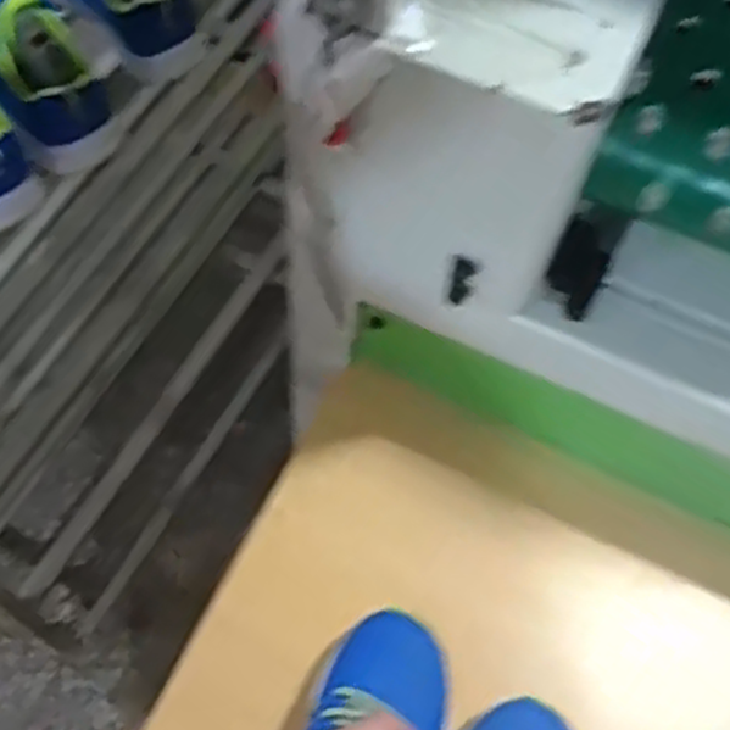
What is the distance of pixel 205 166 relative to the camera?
124.2 centimetres

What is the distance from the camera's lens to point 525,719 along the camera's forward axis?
55.1cm

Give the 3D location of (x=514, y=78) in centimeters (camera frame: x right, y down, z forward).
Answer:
(6.4, -12.4, 41.4)

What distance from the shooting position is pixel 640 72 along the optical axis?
45.2cm

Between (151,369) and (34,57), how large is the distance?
0.858 meters

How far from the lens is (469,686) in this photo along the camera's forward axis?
62.4cm

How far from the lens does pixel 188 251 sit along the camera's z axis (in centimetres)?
134.4

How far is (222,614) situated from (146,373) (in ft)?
2.773

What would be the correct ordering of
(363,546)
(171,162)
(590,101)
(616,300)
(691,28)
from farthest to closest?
1. (171,162)
2. (363,546)
3. (616,300)
4. (691,28)
5. (590,101)

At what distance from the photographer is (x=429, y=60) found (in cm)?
41.6

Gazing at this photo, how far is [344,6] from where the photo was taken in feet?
1.316

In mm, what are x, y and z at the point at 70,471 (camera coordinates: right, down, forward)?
(-425, 152, 1353)

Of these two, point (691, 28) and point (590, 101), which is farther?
point (691, 28)

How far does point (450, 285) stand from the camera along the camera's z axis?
53.8 cm

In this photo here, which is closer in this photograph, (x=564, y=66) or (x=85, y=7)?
(x=564, y=66)

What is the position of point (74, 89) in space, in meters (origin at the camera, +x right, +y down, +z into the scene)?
(-0.176, -0.167, 0.565)

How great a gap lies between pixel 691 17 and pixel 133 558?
93.6 centimetres

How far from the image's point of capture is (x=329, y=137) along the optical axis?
0.465 m

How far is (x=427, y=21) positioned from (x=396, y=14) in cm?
1.5

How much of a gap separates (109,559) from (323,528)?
2.422 feet

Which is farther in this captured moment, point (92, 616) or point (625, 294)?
point (92, 616)

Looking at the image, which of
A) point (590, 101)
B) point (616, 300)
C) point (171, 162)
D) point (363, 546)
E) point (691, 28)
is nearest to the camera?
point (590, 101)

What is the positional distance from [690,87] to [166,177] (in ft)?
2.610
